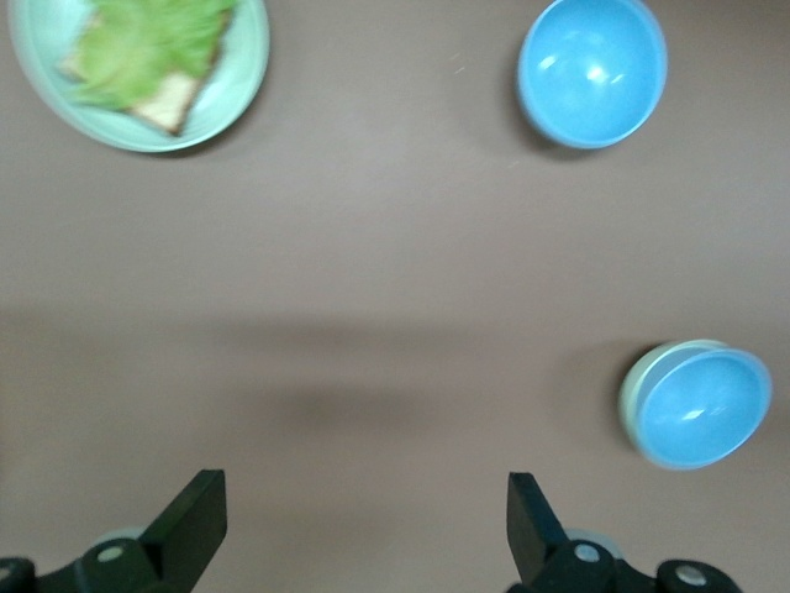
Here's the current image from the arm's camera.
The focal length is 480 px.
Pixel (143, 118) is 1.6 centimetres above the table.
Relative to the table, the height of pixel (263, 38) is 1.6 centimetres.
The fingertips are 33.1 centimetres off the table.
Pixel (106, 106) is 1.8 centimetres above the table.
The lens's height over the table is 48.4 centimetres.
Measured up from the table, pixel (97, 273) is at 0.0 centimetres.
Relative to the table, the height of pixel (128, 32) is 3.3 centimetres.
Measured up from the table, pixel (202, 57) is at 2.6 centimetres.
